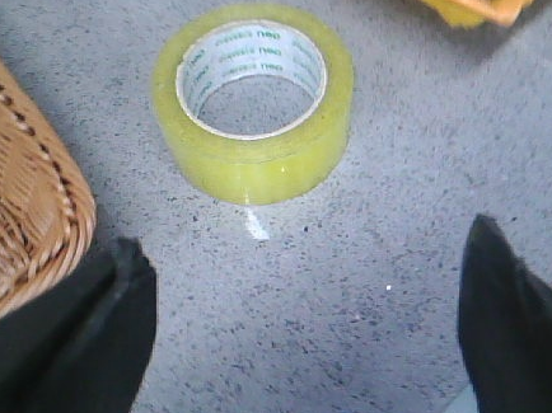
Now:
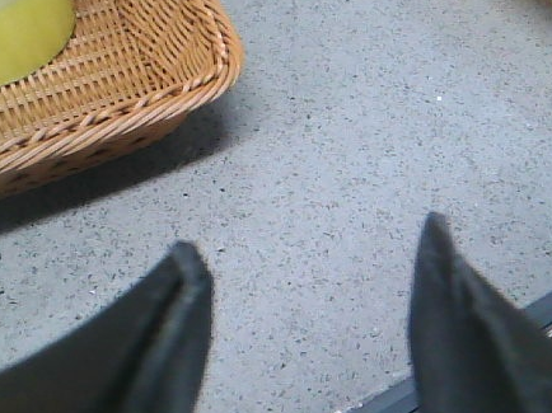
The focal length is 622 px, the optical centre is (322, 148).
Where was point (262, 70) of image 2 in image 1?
[134, 169]
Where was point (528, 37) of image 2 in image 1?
[416, 64]
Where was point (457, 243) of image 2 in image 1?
[374, 341]
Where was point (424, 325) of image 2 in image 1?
on the gripper
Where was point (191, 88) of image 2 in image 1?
[39, 266]
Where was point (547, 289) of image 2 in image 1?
hidden
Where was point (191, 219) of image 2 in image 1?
hidden
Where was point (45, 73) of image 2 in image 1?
out of view
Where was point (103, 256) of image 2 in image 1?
out of view
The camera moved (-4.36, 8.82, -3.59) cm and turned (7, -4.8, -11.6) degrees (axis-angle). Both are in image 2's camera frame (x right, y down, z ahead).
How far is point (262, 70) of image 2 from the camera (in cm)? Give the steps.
In image 1: (134, 169)
Lens distortion: small
With the camera's turn undone = (134, 169) rotated by (-7, 4.8, 11.6) degrees = (180, 211)
Disparity in y = 211 - 70 = 141 px
Pixels from centre = 211 - 148 = 63 px
Depth = (focal length × move down - pixels from centre × move ahead) / disparity = (622 × 8.82 - 63 × (-3.59)) / 141 = (5486.04 - (-226.17)) / 141 = 5712.21 / 141 = 40.5 cm
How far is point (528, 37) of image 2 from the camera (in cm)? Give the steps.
In image 1: (416, 64)
Lens distortion: small
With the camera's turn undone = (416, 64) rotated by (-7, 4.8, 11.6) degrees = (476, 165)
Disparity in y = 165 - 37 = 128 px
Pixels from centre = 165 - 148 = 17 px
Depth = (focal length × move down - pixels from centre × move ahead) / disparity = (622 × 8.82 - 17 × (-3.59)) / 128 = (5486.04 - (-61.03)) / 128 = 5547.07 / 128 = 43.3 cm
